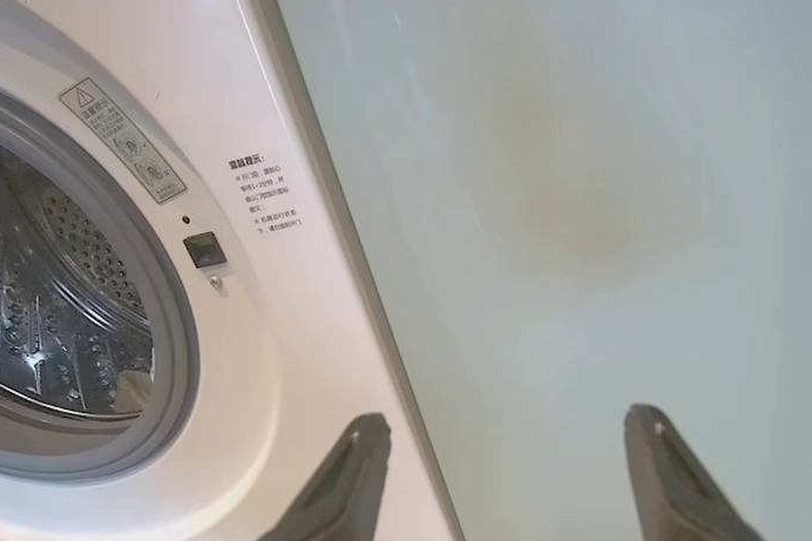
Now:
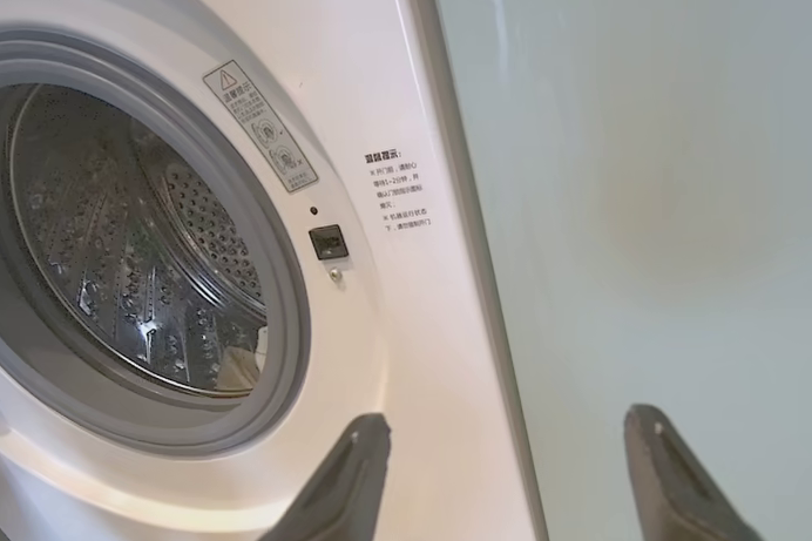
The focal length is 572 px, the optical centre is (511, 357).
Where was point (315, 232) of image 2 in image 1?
[189, 241]
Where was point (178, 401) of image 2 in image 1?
[70, 428]
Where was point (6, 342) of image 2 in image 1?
out of view
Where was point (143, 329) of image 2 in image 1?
[31, 360]
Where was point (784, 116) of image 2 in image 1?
[612, 104]
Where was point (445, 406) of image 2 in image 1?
[340, 401]
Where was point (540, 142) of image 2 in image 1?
[396, 140]
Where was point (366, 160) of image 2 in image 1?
[231, 166]
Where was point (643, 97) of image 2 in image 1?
[485, 94]
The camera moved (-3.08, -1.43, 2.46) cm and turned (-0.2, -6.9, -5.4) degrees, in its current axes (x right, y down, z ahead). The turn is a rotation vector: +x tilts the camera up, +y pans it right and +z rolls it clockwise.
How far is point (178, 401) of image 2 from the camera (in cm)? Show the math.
In image 1: (70, 428)
Lens distortion: too large to triangulate
Depth by eye ≈ 52.8 cm
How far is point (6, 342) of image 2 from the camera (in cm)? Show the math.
In image 1: out of view, so can't triangulate
Depth by eye ≈ 47.8 cm
